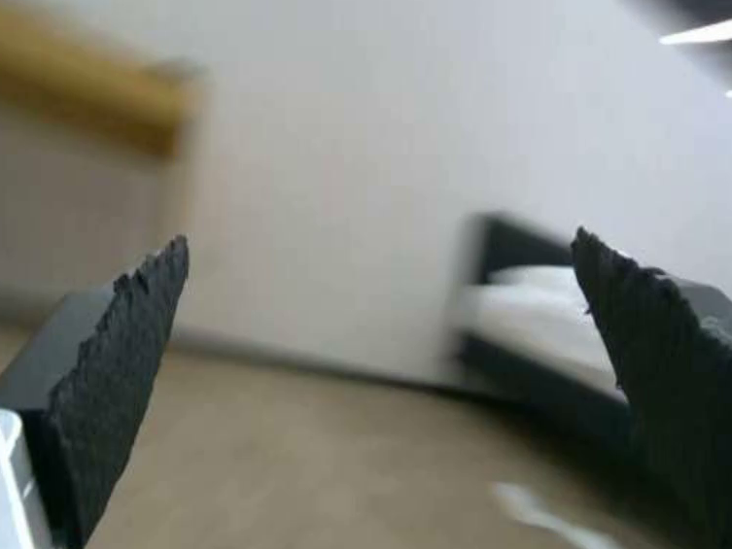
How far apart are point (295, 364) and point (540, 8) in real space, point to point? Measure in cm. 208.8 cm.
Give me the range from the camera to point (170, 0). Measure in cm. 175.7 cm.
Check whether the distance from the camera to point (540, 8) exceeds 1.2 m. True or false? True.
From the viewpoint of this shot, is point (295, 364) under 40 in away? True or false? False.
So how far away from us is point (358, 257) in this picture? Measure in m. 2.316 m.
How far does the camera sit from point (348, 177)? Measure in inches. 88.2 in.
